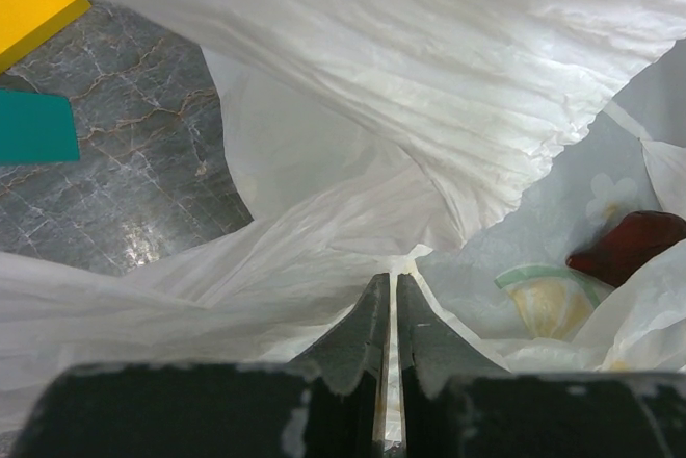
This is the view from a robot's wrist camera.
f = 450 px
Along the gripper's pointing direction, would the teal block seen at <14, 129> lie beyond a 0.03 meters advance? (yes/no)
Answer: Yes.
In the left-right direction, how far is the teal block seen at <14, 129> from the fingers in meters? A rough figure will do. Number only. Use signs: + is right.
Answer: -0.14
